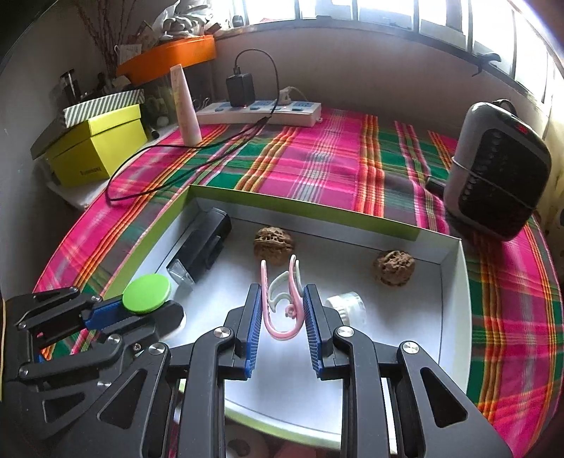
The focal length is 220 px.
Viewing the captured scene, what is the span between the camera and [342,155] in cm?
26.5

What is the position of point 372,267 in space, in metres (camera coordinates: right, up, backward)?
(0.071, -0.025, -0.156)

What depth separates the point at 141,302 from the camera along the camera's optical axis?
98 mm

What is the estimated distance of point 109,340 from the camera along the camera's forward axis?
71mm

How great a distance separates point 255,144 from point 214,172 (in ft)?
0.27

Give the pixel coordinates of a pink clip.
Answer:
(282, 299)

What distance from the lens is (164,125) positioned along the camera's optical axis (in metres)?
0.44

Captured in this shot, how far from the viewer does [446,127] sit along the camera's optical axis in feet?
1.15

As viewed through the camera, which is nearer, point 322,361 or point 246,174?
point 322,361

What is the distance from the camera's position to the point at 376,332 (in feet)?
0.41

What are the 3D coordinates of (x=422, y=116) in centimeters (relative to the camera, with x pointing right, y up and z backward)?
(32.8, 27.5, -36.4)

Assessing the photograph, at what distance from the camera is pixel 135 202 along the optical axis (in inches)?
9.53

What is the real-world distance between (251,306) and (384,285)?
104mm

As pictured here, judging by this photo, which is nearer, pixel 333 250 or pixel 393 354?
pixel 393 354

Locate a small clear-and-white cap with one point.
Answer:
[347,305]

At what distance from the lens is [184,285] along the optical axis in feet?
0.49

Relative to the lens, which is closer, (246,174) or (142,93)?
(246,174)

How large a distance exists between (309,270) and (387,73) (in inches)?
18.65

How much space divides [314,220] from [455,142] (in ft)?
1.35
